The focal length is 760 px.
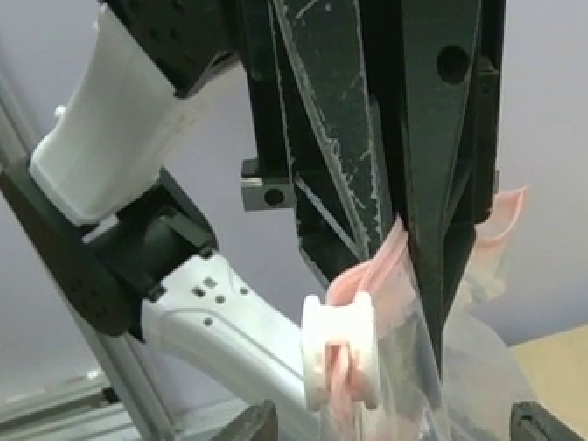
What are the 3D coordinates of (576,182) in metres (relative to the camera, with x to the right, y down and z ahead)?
(0.268, -0.037, 0.696)

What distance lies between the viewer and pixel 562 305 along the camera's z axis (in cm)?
75.2

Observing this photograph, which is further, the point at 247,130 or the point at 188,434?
the point at 188,434

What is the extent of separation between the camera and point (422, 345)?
0.163 meters

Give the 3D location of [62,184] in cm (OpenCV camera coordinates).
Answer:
(-13.5, -2.0, 47.8)

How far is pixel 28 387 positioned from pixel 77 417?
0.353ft

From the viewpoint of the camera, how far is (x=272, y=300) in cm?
74.9

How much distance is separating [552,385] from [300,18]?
1.875 ft

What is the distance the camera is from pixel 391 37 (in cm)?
18.7

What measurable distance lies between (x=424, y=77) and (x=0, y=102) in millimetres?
524

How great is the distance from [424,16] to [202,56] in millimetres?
173

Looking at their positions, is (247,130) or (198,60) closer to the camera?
(198,60)

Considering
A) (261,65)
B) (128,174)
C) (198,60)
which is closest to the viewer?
(261,65)

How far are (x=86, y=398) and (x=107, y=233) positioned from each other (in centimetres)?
46.7

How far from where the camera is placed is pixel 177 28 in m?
0.336

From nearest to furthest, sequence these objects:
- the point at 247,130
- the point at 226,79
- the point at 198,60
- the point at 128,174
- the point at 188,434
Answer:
the point at 198,60 → the point at 226,79 → the point at 128,174 → the point at 247,130 → the point at 188,434

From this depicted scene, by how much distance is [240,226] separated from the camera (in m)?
0.712

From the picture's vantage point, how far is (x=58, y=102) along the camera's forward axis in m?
0.661

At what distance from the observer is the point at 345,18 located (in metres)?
0.185

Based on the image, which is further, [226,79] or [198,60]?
[226,79]

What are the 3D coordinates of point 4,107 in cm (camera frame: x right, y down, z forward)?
(-22.2, -8.6, 63.9)

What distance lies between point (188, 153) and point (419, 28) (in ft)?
1.677

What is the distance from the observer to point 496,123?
21.9cm
